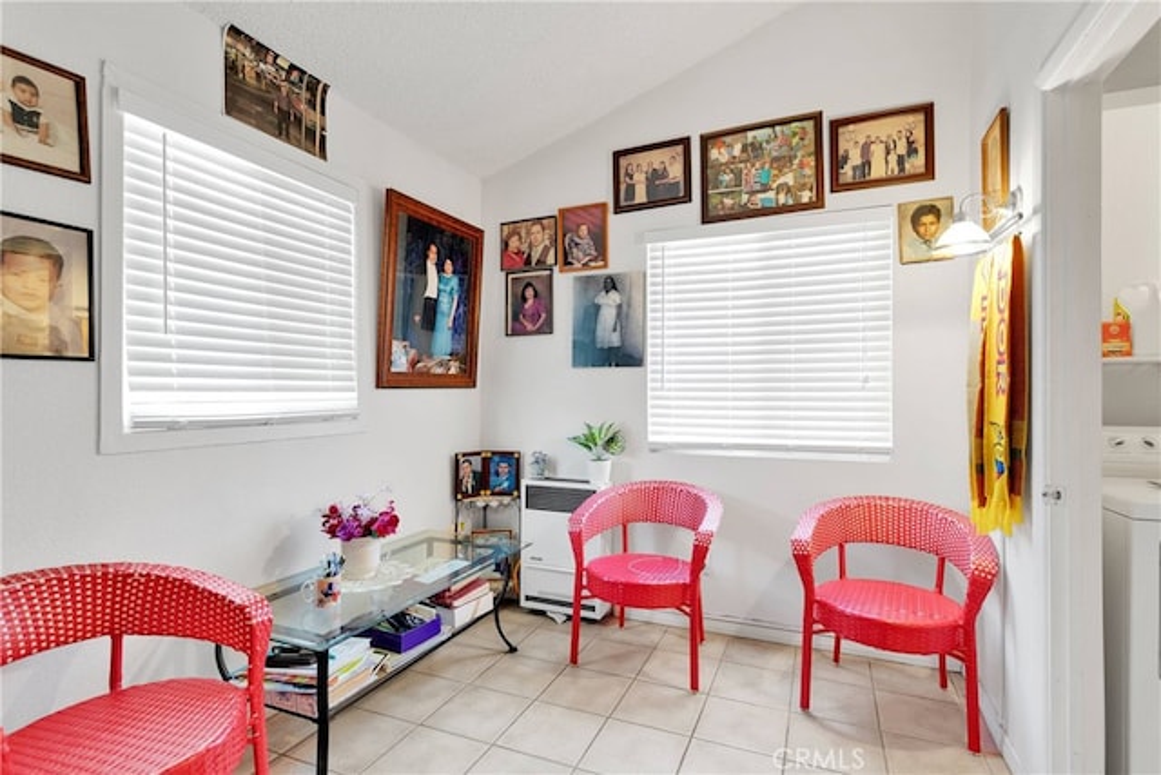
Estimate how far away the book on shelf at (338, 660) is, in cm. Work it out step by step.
Edges: (265, 677), (379, 667)
Actual size ≈ 41.7 cm
Size in pixels = √((379 - 265)² + (677 - 667)²) = 114 px
Focal length ≈ 550 px
Depth = focal length × actual size / size in pixels = 550 × 41.7 / 114 = 201.2 cm
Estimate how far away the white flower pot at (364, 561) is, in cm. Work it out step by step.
Edges: (361, 537), (361, 580)
Actual size ≈ 17.0 cm
Size in pixels = 580 - 537 = 43 px
Depth = focal length × actual size / size in pixels = 550 × 17.0 / 43 = 217.4 cm
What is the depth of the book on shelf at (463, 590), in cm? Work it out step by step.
Edges: (431, 604), (489, 580)
Actual size ≈ 30.2 cm
Size in pixels = √((489 - 431)² + (604 - 580)²) = 63 px
Depth = focal length × actual size / size in pixels = 550 × 30.2 / 63 = 263.7 cm
